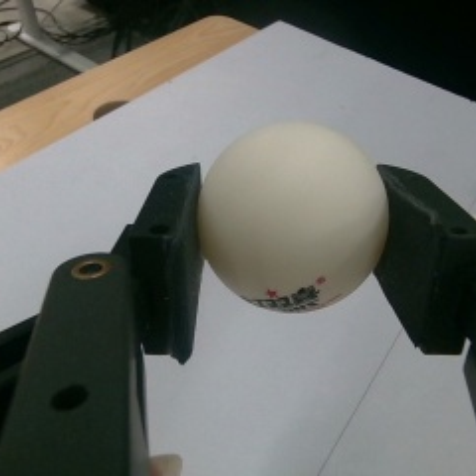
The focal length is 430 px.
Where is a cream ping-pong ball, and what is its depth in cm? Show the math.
Pixel: (292, 211)
Edges: (199, 217), (387, 217)
Apparent size = 387 - 199 = 188 px
Real size: about 4.3 cm
Distance from the camera = focal length * real size / apparent size = 430 * 4.3 / 188 = 9.8 cm
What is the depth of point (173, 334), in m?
0.085
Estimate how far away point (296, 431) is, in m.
0.221
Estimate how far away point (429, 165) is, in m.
0.380
